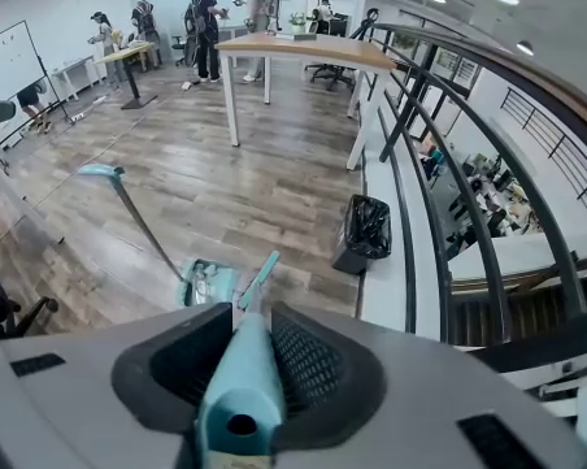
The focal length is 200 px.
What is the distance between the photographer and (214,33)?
5.441 ft

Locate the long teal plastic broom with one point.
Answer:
(235, 361)

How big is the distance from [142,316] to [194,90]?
2.709m

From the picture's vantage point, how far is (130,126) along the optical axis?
1432mm

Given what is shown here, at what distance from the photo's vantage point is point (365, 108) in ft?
6.195

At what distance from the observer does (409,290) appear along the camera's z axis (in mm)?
735

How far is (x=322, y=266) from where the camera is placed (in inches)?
39.34

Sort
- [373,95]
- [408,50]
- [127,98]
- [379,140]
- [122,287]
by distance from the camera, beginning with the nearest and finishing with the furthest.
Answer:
[122,287] → [373,95] → [379,140] → [127,98] → [408,50]

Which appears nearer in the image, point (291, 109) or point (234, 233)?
point (234, 233)

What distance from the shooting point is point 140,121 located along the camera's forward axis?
4.898ft

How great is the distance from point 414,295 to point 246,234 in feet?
2.671

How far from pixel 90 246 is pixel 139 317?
600mm

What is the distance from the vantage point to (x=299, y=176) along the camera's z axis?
1.300 m

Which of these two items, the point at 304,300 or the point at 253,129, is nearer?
the point at 304,300

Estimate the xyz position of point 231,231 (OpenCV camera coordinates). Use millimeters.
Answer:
(-330, -10, 1021)

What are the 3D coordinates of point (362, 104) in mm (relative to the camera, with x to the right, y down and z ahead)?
(851, -1441, 1948)

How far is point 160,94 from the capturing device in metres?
1.878

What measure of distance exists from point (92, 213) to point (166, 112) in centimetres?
142.3
